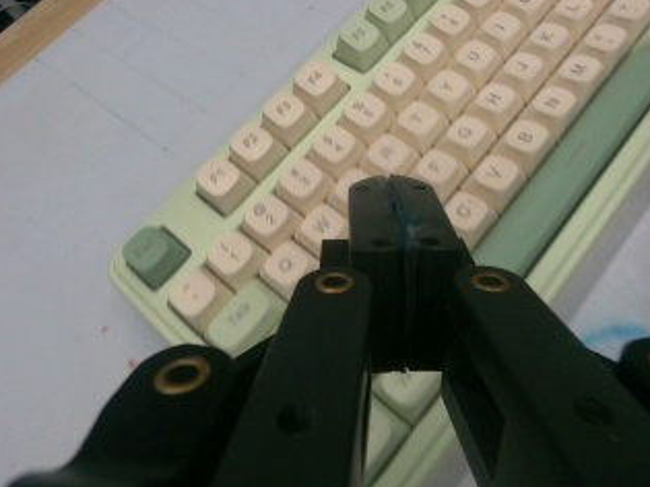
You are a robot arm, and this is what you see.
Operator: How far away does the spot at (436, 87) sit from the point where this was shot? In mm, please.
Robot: Roughly 175mm
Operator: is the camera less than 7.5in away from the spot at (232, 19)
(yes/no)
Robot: No
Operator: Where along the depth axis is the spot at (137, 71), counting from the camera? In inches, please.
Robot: Roughly 11.2in
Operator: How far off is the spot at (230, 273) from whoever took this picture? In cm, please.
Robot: Roughly 16.1cm
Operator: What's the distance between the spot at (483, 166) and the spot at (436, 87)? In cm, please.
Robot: Roughly 4.1cm
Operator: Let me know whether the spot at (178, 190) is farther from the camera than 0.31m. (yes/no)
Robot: No
